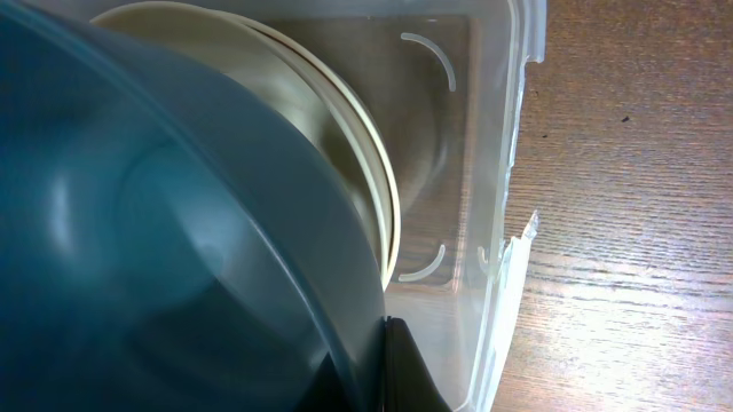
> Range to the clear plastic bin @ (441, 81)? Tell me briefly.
Maybe 0.191 metres.
